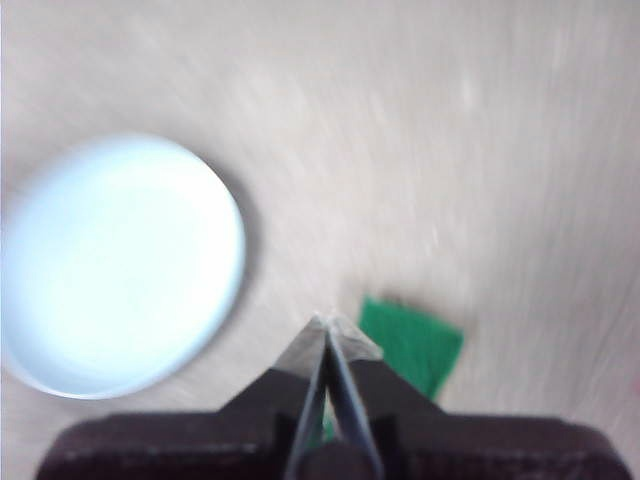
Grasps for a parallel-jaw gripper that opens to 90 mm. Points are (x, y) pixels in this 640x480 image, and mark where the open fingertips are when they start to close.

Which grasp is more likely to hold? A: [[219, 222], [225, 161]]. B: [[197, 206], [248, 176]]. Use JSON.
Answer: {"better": "B", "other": "slips"}

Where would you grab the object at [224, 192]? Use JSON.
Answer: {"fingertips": [[206, 201], [238, 181]]}

